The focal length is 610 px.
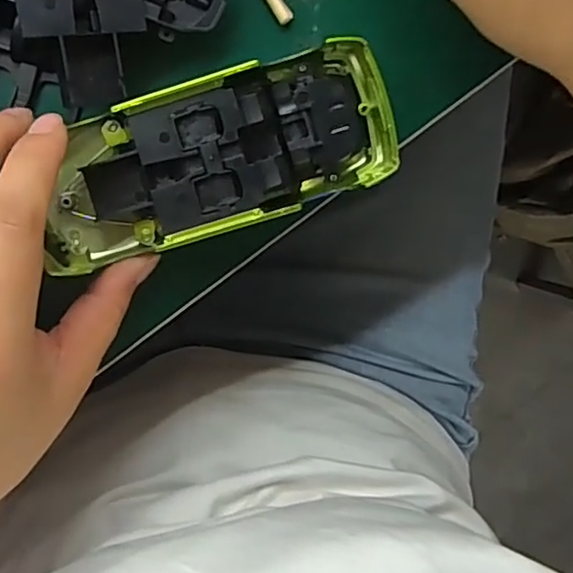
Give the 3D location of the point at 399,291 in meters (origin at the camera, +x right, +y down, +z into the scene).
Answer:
(0.077, 0.001, 0.451)

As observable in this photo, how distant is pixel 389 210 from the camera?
0.441 metres

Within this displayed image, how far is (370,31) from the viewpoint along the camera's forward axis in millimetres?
241

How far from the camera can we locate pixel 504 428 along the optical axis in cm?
111.1

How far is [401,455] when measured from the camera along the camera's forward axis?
368 mm

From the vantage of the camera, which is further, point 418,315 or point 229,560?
point 418,315

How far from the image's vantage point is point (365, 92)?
22.1cm

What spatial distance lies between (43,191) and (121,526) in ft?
0.672

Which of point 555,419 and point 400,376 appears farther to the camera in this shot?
point 555,419

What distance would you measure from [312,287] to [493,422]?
2.549 ft

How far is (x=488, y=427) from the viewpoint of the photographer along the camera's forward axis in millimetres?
1121

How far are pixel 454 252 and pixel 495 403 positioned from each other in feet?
2.359

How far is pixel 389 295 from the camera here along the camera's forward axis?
1.475ft

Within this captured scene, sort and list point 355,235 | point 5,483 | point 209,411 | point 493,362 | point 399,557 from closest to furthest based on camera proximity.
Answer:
1. point 5,483
2. point 399,557
3. point 209,411
4. point 355,235
5. point 493,362

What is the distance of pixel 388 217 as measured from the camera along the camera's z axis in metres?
0.442

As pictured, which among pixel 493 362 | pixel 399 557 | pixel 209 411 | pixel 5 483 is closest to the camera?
pixel 5 483

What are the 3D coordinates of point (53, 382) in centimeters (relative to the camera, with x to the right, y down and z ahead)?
(-7.8, 3.2, 19.6)

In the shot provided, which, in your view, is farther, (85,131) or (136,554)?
(136,554)

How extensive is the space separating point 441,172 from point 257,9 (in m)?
0.243

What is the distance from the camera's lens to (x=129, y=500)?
0.313 meters

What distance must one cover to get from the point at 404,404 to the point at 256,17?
0.903 ft

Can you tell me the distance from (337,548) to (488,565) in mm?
54

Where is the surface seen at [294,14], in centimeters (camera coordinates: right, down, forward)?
(0.3, -10.5, 22.9)
